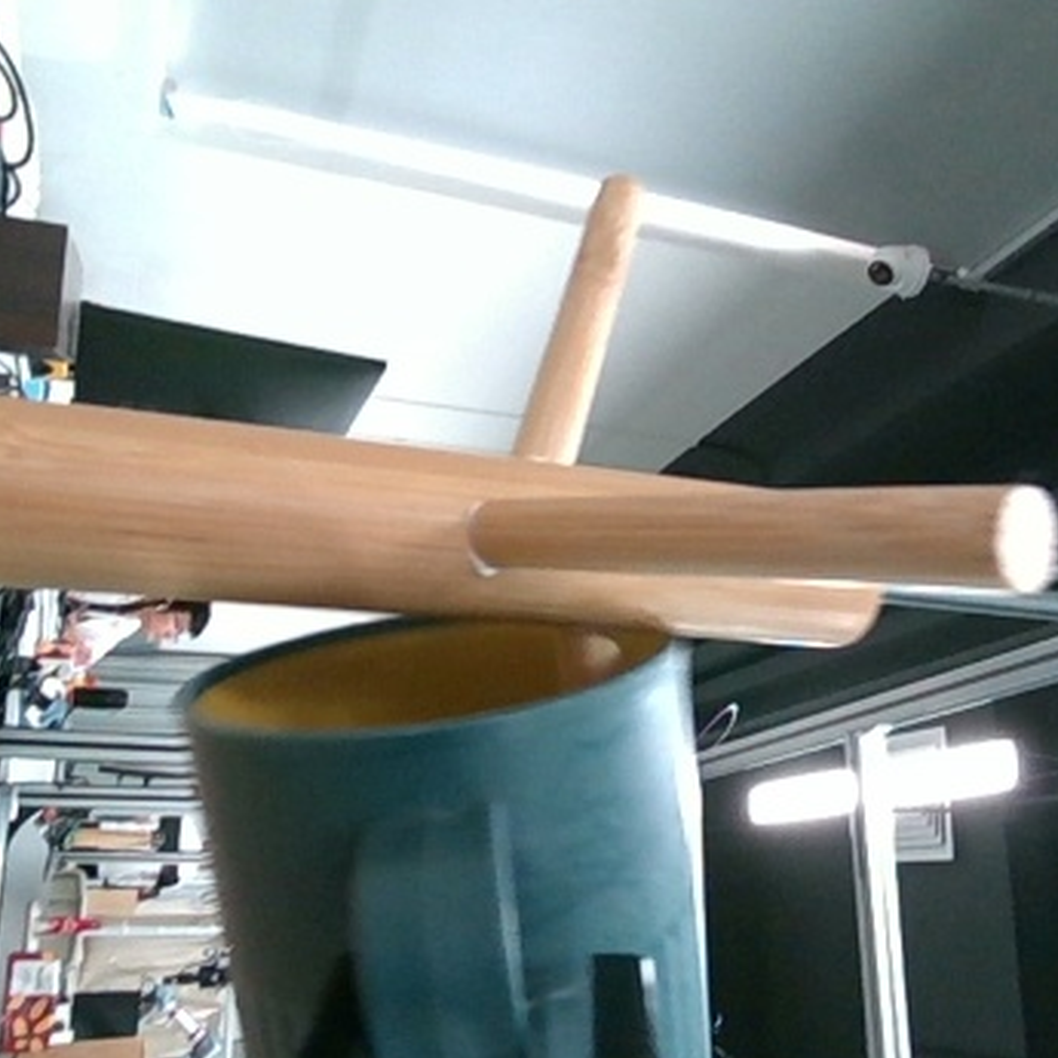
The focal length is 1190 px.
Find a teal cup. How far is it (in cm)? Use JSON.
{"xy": [452, 801], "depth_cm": 13.9}
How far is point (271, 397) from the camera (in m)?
1.331
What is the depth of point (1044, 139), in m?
3.409
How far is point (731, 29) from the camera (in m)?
2.969
